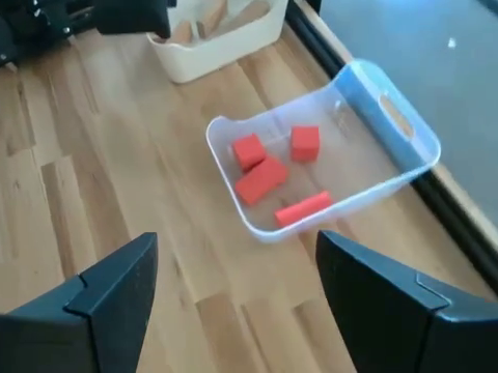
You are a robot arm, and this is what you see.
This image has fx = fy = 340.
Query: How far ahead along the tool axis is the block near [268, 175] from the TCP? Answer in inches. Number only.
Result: 10.9
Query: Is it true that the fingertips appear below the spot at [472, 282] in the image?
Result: no
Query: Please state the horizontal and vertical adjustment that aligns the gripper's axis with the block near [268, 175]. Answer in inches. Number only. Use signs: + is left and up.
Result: [-2.3, -2.7]
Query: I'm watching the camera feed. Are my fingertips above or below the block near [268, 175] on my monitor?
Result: below
